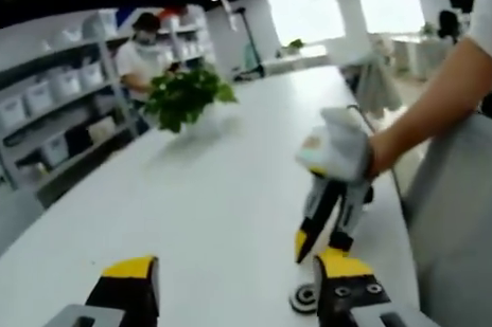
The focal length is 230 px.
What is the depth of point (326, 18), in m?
4.039
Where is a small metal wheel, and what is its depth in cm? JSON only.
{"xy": [302, 300], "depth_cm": 21.3}
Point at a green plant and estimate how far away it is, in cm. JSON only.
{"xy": [179, 96], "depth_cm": 76.4}
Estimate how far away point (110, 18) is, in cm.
214.2
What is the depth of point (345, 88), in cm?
97.7
